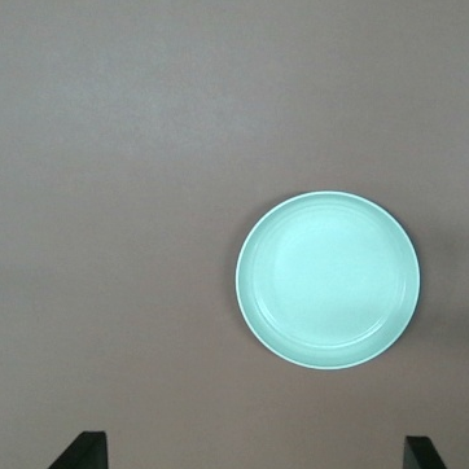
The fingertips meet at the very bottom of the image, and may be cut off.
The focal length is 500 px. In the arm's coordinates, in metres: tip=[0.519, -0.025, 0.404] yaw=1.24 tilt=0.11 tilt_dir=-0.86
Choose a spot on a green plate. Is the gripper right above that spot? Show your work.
Green plate: pixel (328, 279)
Where the gripper would land: (299, 259)
Offset right in the picture ≈ 0.032 m
Offset up in the picture ≈ -0.024 m
Picture right, in the arm's axes = (cos(yaw), sin(yaw)) = (cos(1.24), sin(1.24)) = (0.325, 0.946)
Picture up, in the arm's axes = (-sin(yaw), cos(yaw)) = (-0.946, 0.325)
Move = offset right * picture right + offset up * picture up = 0.032 * (0.325, 0.946) + (-0.024) * (-0.946, 0.325) = (0.033, 0.022) m
Goal = tip + move = (0.519, -0.025) + (0.033, 0.022) = (0.552, -0.003) m
Distance to move = sqrt(0.033^2 + 0.022^2) = 0.040 m
Lined up (within 0.02 m)? 0.040 >= 0.02, so no
